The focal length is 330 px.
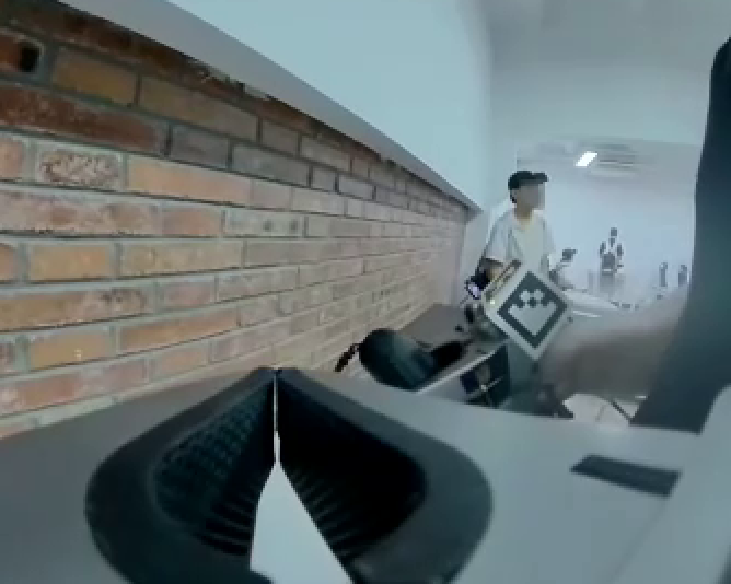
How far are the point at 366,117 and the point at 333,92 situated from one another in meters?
0.132

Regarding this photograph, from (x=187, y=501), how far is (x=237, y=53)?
1.409 feet

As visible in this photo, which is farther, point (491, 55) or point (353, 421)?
point (491, 55)

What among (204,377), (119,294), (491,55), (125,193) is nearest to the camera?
(125,193)

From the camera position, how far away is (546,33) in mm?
2425

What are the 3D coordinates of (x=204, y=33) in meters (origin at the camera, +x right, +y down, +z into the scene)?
(-0.160, -0.278, 0.255)

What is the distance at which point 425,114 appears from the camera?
92.4cm

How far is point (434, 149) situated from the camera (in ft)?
3.498

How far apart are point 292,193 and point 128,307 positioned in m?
0.401

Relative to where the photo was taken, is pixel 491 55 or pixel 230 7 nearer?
pixel 230 7

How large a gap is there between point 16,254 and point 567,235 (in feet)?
12.947

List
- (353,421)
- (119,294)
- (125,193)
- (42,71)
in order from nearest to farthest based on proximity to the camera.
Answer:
(353,421) → (42,71) → (125,193) → (119,294)

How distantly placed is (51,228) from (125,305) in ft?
0.499

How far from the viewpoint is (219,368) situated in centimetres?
59.2

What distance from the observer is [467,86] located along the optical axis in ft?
4.950

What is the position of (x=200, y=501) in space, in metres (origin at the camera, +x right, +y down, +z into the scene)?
(-0.037, 0.056, 0.074)

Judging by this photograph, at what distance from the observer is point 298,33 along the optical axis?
1.181 ft

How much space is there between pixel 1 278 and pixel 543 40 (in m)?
3.749

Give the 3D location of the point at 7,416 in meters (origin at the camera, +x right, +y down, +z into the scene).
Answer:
(-0.411, 0.191, 0.257)

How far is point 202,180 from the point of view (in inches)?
17.40

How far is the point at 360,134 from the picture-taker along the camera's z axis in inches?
27.33

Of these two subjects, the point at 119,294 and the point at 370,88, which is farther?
the point at 370,88

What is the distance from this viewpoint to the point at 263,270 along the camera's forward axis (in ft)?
2.086
